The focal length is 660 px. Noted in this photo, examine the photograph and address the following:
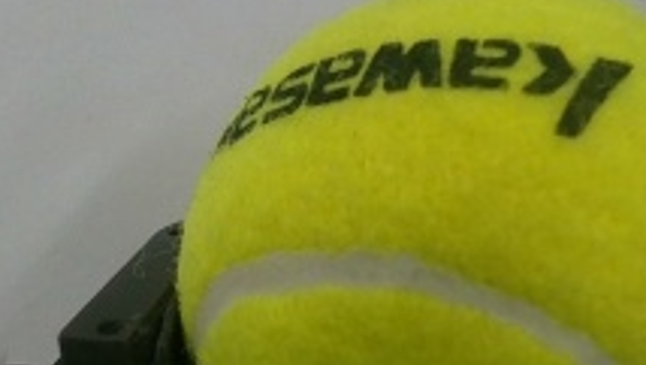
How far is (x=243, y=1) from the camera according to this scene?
132mm

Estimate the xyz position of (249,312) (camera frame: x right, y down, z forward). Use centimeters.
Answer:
(-0.6, 1.1, 5.7)

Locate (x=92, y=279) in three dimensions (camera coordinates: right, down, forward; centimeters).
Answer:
(-3.7, 1.6, 10.8)

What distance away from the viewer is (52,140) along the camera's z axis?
0.118 meters

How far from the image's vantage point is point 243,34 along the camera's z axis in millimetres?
129

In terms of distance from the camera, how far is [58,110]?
0.121 metres

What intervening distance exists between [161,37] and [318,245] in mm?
86

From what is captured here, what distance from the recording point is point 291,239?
55mm

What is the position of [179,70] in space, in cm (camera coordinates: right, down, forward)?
(-2.6, -2.0, 12.5)

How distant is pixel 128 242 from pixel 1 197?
0.023 metres

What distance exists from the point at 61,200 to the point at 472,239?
0.085m

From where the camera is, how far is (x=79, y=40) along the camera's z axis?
0.417 ft

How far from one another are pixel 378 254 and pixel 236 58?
3.28 inches

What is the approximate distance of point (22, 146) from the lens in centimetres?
11.8

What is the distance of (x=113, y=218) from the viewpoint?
0.368 feet

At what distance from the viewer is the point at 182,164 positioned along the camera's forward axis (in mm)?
117

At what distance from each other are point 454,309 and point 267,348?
1.7cm
